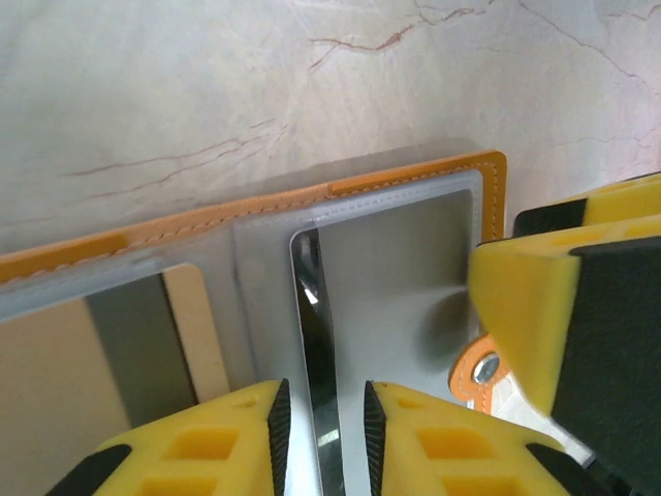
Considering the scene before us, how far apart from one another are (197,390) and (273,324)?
21 mm

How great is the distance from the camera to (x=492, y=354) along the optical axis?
0.127 meters

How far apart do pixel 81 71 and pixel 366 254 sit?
0.070 meters

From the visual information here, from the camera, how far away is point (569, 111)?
0.145 metres

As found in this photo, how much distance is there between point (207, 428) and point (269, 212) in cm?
4.3

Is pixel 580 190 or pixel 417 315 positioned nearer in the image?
pixel 417 315

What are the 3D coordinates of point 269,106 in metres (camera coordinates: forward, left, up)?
(0.084, 0.011, 0.029)

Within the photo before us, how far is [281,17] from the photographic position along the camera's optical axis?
8.0cm

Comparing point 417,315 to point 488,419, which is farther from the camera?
point 417,315

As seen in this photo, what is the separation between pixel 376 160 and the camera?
0.102m

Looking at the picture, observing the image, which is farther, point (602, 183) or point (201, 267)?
point (602, 183)

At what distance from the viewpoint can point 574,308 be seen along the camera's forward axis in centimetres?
7.3

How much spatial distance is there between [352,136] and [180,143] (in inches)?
1.59

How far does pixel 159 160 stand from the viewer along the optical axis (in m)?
0.075

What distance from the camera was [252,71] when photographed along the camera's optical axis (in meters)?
0.080

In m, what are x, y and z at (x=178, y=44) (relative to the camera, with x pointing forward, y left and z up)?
(0.072, 0.026, 0.036)

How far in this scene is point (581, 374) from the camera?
7.5 cm

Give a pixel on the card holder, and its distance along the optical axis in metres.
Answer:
(413,185), 0.106 metres
